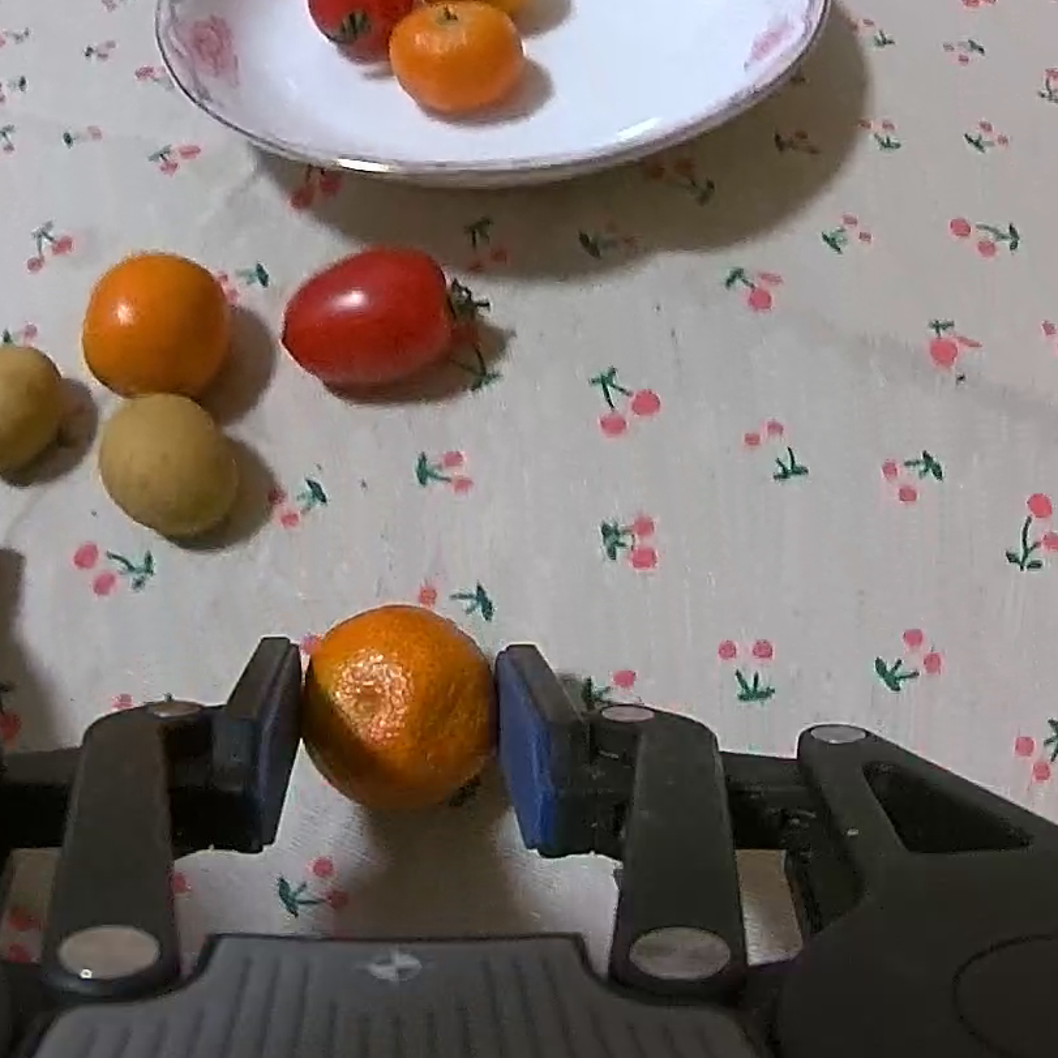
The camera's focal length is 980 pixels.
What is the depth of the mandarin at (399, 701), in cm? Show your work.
Actual size ≈ 3.0 cm
Edge pixels: (399, 605), (399, 810)
Size in the image = 810 − 605 = 205 px
Distance from the camera = focal length × actual size / size in the image = 980 × 3.0 / 205 = 14.3 cm
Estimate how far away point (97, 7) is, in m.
0.321
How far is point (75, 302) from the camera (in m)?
0.248
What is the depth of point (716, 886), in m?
0.065
